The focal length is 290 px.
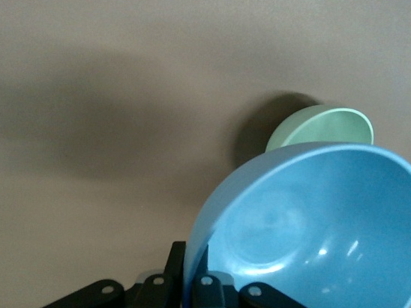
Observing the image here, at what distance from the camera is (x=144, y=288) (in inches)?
4.41

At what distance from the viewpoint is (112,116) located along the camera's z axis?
292mm

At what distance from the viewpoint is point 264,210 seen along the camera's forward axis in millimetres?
188

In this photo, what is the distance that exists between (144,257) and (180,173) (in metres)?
0.154

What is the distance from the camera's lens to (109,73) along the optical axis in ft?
0.884

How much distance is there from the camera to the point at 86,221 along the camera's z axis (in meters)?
0.355

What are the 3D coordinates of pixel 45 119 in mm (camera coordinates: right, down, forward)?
(-152, -33, 277)

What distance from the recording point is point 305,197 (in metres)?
0.190

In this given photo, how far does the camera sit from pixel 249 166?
0.139 metres

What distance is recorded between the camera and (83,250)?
0.379 metres

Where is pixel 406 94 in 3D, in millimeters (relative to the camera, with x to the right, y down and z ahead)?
(263, -78, 377)

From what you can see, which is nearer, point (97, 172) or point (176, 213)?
point (97, 172)

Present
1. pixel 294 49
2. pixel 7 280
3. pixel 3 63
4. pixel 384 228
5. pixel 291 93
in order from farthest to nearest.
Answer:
pixel 7 280, pixel 291 93, pixel 294 49, pixel 3 63, pixel 384 228

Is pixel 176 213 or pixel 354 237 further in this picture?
pixel 176 213

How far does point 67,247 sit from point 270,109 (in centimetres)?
30.7

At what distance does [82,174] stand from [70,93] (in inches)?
3.67

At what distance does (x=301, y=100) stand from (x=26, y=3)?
0.281m
